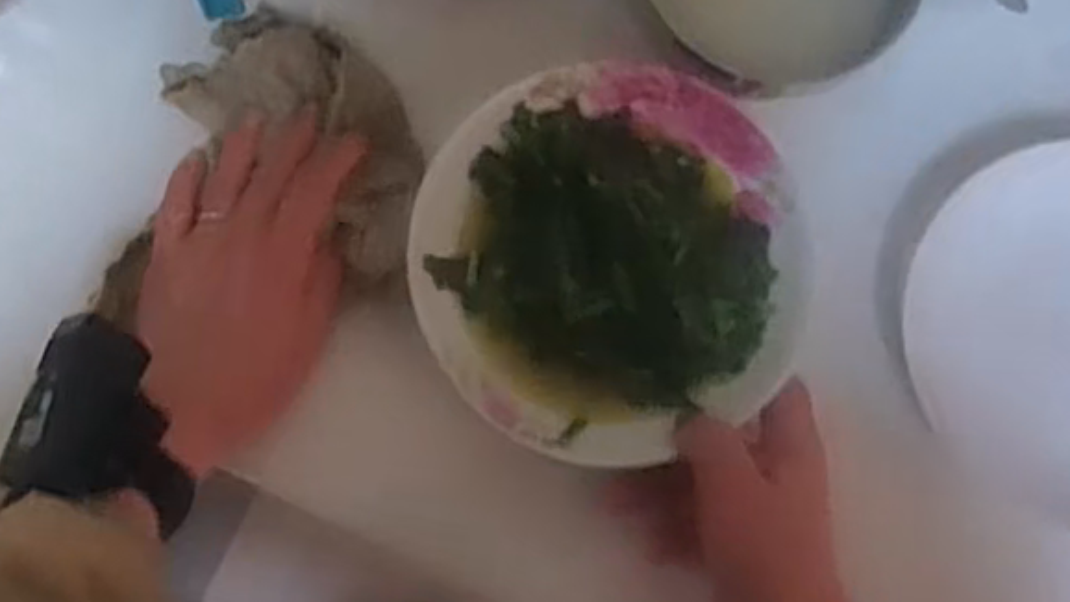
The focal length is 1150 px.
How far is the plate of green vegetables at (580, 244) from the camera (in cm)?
51.6
